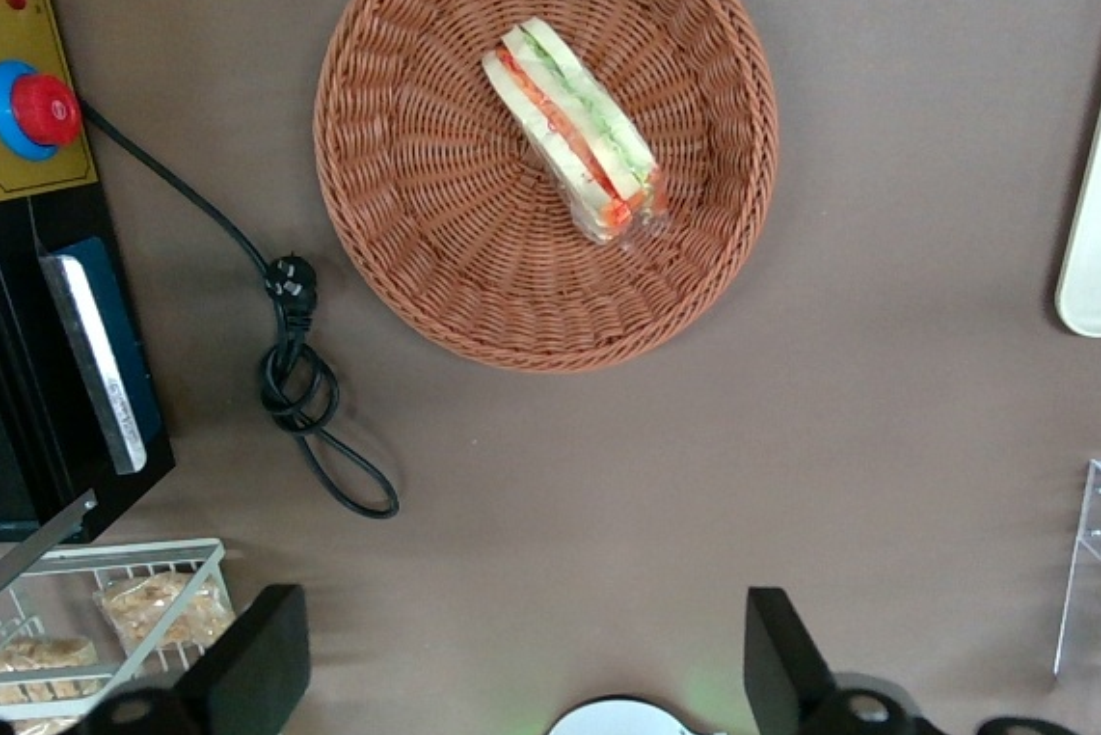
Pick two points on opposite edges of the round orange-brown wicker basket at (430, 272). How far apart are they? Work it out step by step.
Real size ≈ 29.0 cm
Edges: (315, 133), (778, 133)
Apparent size = 778 − 315 = 463 px
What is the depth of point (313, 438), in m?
0.606
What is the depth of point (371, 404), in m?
0.597
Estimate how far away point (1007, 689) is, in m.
0.687
